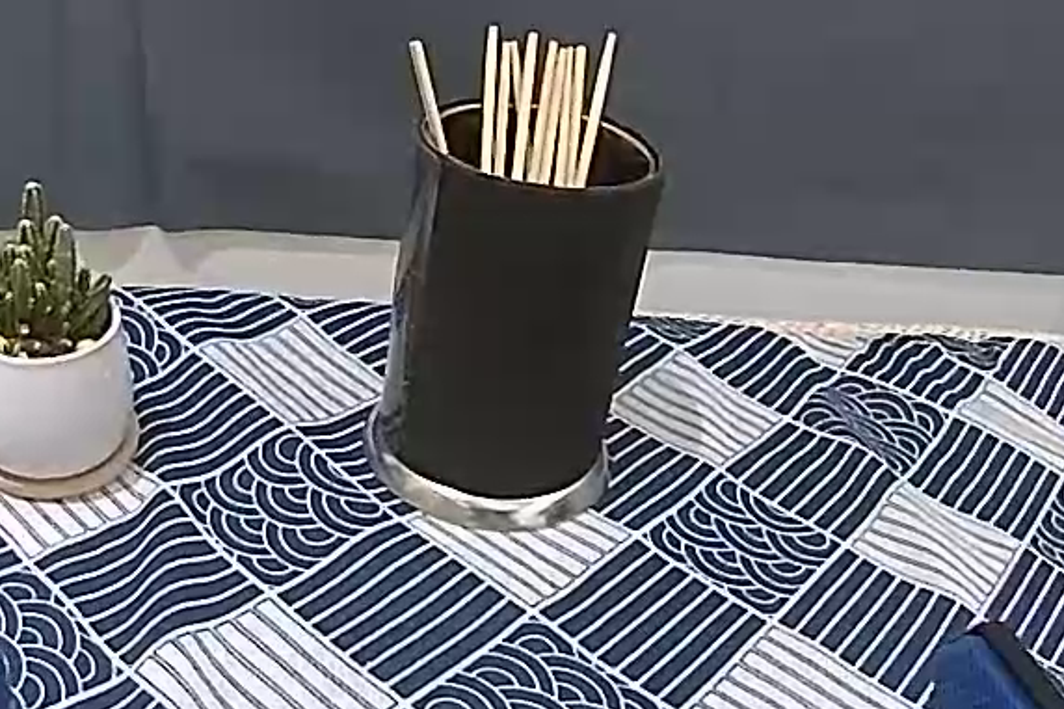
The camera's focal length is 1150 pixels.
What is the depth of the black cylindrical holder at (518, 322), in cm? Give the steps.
True size ≈ 10.0 cm
Edge pixels: (395, 297), (624, 336)
Size in the image = √((624 − 395)² + (336 − 297)²) = 232 px
Depth = focal length × true size ÷ size in the image = 1150 × 10.0 ÷ 232 = 49.6 cm
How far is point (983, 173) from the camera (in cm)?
74.5
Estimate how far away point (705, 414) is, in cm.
60.9
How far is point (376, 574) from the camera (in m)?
0.470
